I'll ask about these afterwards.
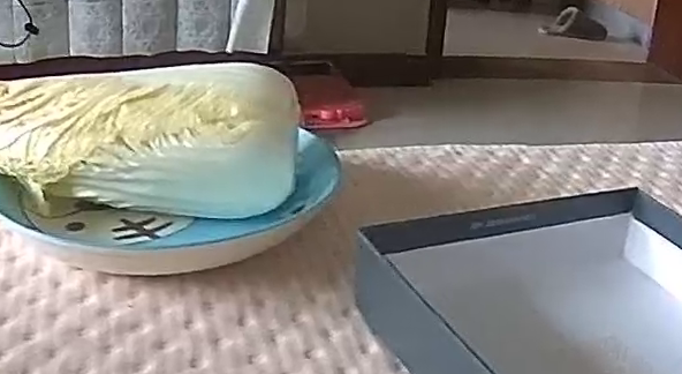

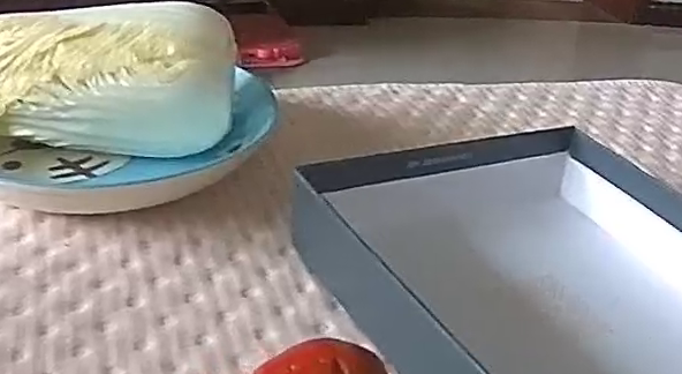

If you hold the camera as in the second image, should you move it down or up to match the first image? up
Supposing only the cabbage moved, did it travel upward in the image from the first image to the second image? yes
